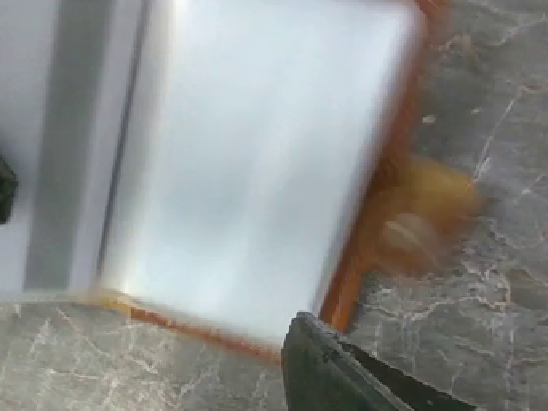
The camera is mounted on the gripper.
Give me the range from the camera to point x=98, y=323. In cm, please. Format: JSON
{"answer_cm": 21}
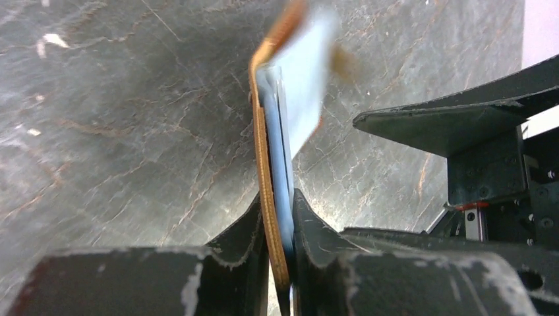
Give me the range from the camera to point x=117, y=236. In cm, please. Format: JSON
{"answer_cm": 16}
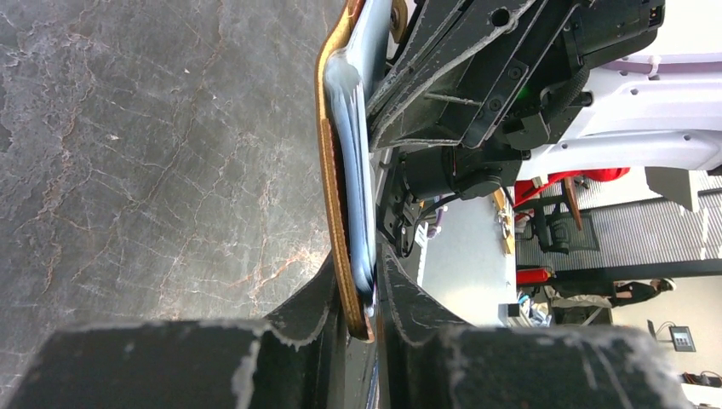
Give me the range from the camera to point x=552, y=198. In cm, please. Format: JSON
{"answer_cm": 346}
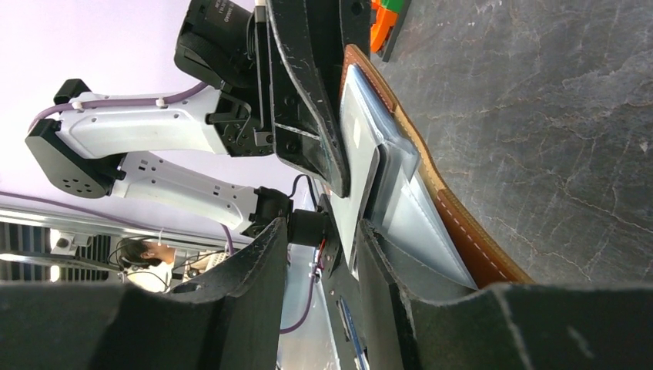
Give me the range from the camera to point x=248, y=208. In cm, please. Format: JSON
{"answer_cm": 52}
